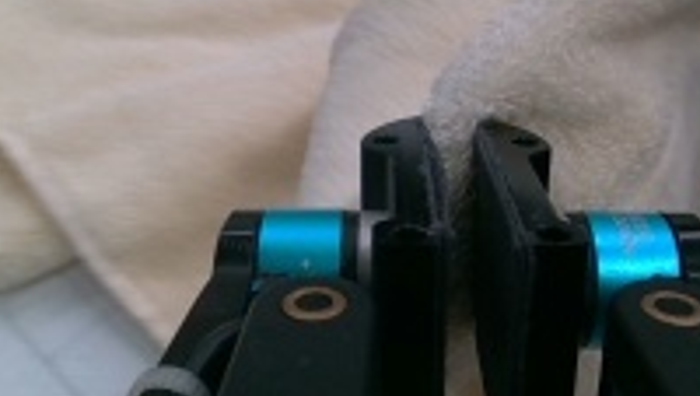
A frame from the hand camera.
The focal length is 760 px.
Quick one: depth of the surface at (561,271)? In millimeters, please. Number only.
79
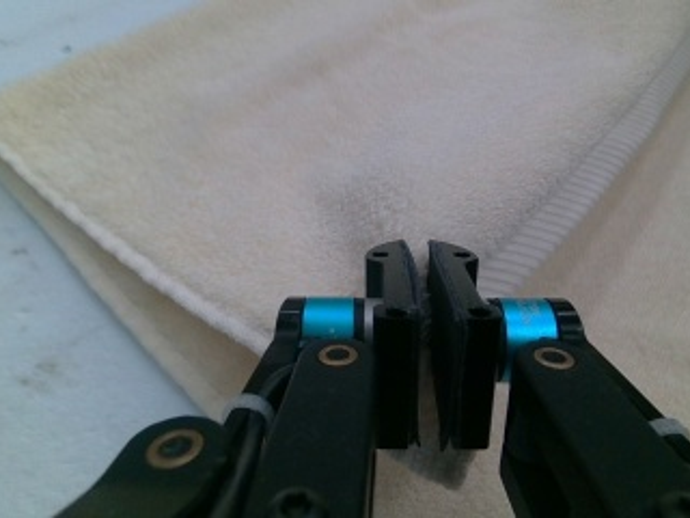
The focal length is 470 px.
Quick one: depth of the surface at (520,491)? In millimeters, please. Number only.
70
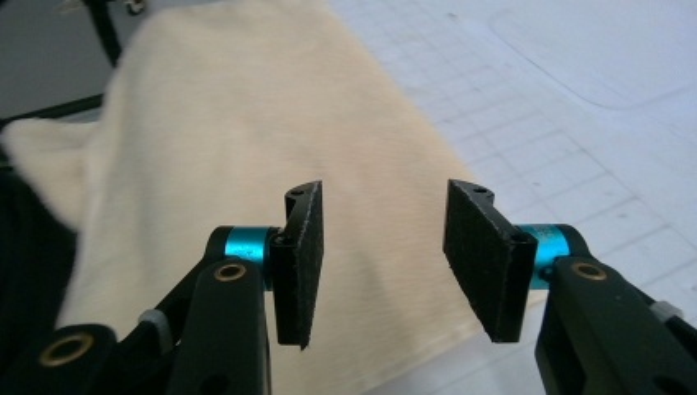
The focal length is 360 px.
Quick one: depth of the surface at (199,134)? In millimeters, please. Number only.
245
